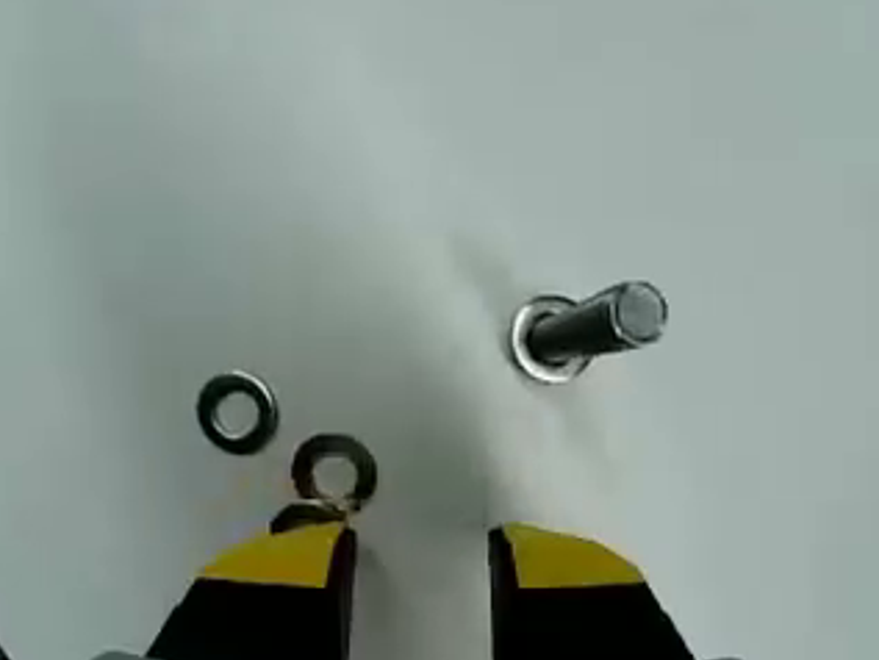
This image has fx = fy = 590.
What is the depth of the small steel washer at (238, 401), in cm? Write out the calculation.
Physical size ≈ 2.0 cm
Opposite edges: (238, 372), (238, 453)
Apparent size = 453 − 372 = 81 px
Distance = focal length × physical size ÷ apparent size = 590 × 2.0 ÷ 81 = 14.6 cm
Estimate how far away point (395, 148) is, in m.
0.145
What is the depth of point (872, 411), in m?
0.129
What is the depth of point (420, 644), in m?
0.123
